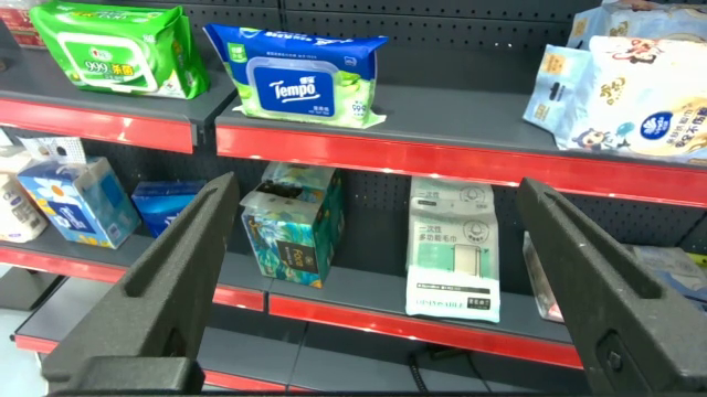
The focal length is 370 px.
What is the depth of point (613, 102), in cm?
36.7
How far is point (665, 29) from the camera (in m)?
0.45
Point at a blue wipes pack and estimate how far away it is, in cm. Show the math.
Pixel: (303, 75)
Edge pixels: (291, 119), (297, 34)
Span in pixels = sqrt((297 - 291)^2 + (119 - 34)^2) = 85 px
True span ≈ 9.6 cm
Distance = focal length * true span / span in pixels = 370 * 9.6 / 85 = 41.8 cm
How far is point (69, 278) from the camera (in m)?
1.16
